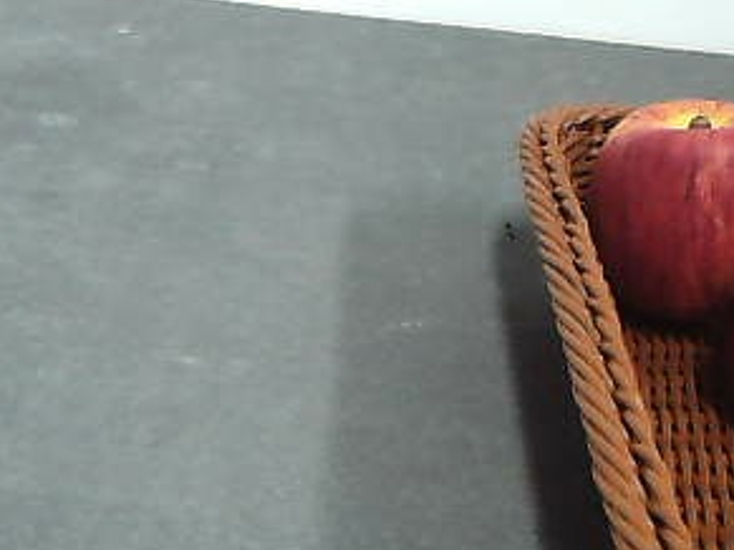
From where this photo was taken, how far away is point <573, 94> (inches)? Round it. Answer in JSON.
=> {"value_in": 25}
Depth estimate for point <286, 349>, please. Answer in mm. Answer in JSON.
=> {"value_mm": 385}
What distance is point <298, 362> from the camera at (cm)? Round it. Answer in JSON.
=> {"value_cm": 38}
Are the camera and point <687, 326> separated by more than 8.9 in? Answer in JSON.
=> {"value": true}
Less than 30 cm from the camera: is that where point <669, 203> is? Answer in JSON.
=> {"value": false}
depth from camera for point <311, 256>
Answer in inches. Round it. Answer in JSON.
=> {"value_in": 18}
